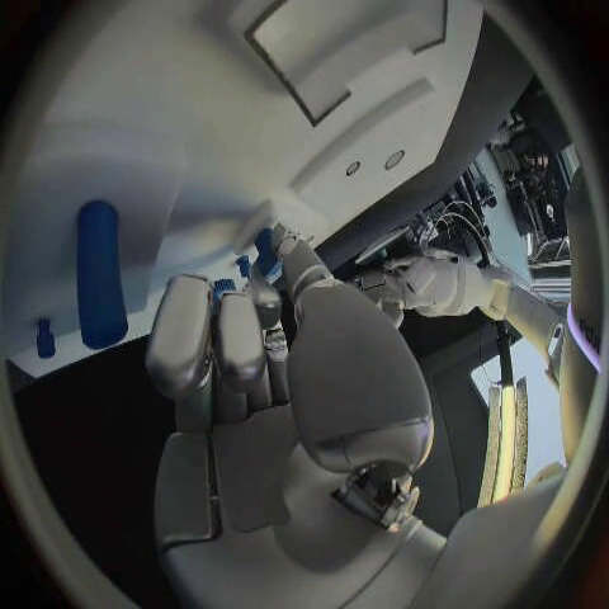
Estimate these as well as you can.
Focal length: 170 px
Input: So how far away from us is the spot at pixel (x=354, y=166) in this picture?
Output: 4.4 inches.
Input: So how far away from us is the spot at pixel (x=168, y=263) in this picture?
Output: 3.9 inches.
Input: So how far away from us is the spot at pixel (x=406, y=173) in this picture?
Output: 6.3 inches.
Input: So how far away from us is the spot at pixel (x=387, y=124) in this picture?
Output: 3.1 inches.
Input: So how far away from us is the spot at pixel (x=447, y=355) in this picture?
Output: 75.7 inches.
